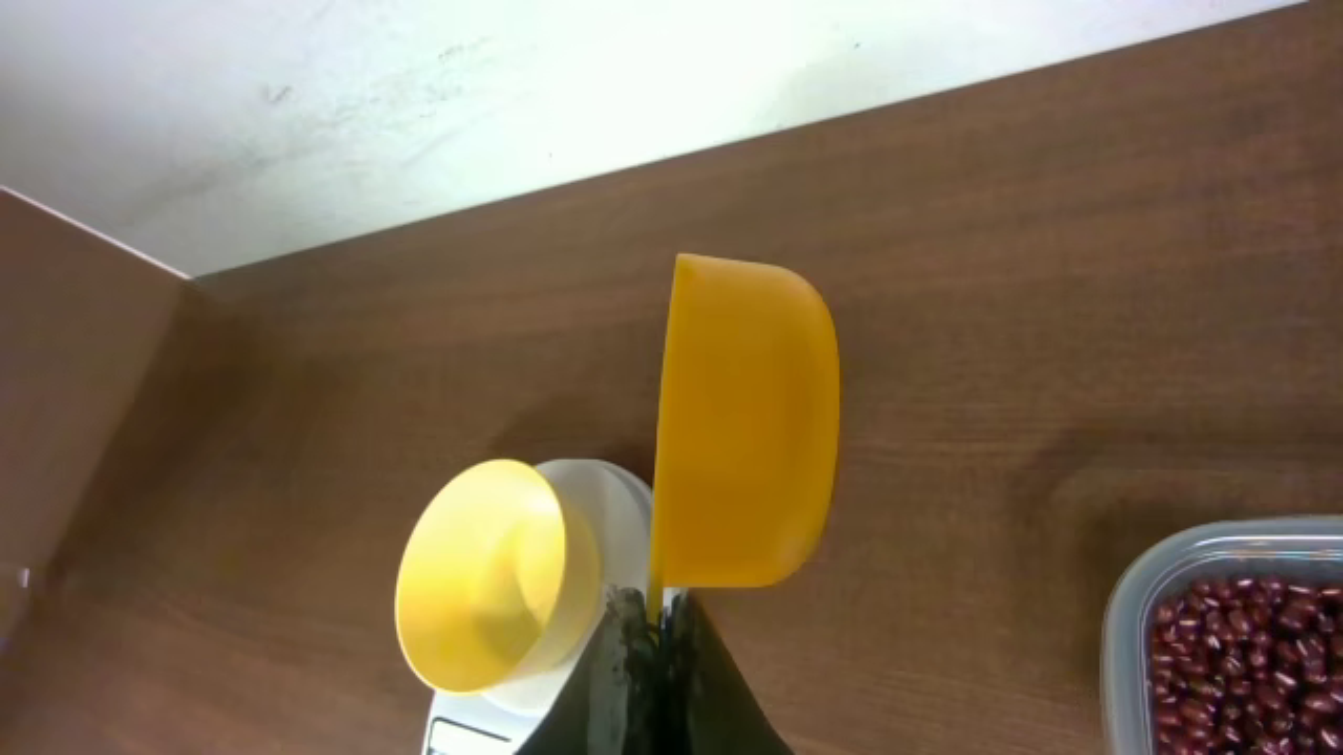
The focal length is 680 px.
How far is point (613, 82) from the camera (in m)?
0.49
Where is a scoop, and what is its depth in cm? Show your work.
Position in the image: (748, 412)
Edge pixels: (736, 586), (760, 264)
Apparent size = √((760 - 736)² + (586 - 264)²) = 323 px
Real size ≈ 4.8 cm
Distance = focal length · real size / apparent size = 680 · 4.8 / 323 = 10.1 cm
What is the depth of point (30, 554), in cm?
79.8
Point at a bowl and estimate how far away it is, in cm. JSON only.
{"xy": [500, 563], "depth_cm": 40.5}
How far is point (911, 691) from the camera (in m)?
0.31
